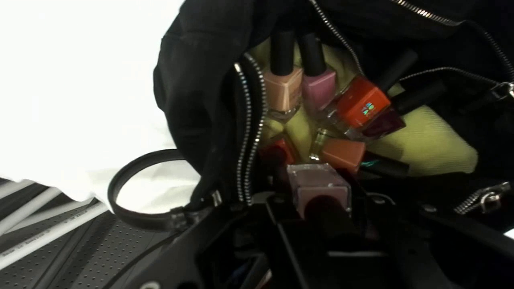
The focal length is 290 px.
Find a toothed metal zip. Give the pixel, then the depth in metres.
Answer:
(255, 117), 0.161 metres

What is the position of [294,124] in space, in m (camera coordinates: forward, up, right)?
(0.261, 0.020, 0.031)

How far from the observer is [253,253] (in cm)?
12.1

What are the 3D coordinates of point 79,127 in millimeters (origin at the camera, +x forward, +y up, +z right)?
(330, 21, -200)

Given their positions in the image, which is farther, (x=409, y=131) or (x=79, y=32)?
(x=79, y=32)

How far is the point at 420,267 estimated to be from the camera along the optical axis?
80mm

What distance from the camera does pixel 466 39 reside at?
21.8 centimetres

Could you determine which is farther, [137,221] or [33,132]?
[33,132]

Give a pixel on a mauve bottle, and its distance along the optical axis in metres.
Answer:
[319,183], 0.138 metres

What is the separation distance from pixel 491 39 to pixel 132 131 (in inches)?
13.28

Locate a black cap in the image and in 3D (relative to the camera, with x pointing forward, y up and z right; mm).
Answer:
[331,218], at (114, -28, 28)

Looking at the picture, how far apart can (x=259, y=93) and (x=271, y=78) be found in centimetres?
7.3

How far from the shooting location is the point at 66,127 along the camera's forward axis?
13.01 inches

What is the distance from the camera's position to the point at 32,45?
0.306 meters

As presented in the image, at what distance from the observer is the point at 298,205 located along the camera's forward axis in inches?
5.16

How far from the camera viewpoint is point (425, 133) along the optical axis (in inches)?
9.96

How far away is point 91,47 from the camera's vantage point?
300 millimetres

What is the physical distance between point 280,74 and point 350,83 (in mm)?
66

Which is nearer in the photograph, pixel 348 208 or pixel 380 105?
pixel 348 208

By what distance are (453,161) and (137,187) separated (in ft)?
1.030
